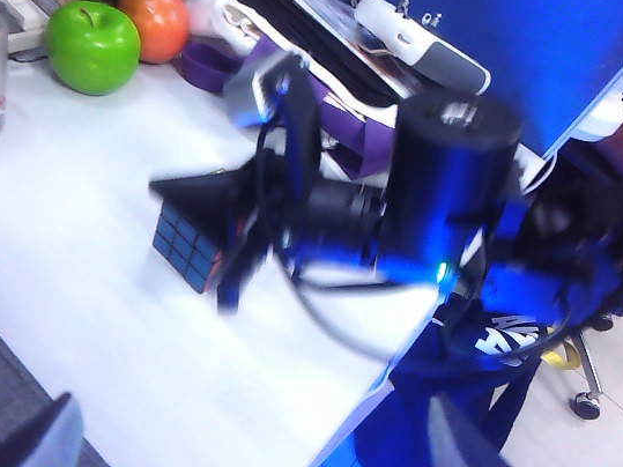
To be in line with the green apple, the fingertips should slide 17.6 cm left.
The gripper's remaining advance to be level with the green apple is 39.1 cm.
